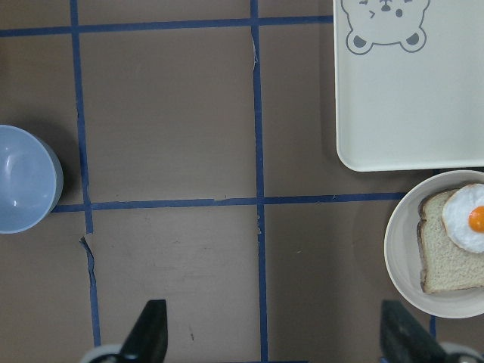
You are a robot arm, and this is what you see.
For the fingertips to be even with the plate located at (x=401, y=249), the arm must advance 31.5 centimetres.
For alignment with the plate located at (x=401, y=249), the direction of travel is right.
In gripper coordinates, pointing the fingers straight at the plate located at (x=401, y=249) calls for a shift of 20.4 centimetres right and 6.9 centimetres down.
